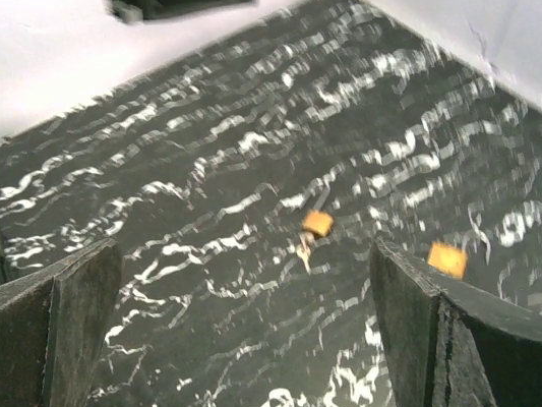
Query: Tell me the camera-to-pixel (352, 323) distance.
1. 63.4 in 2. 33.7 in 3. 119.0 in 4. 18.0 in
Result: 4
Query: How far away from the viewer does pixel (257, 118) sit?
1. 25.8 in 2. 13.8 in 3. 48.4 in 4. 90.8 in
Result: 1
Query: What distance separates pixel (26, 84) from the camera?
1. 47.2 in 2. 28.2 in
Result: 2
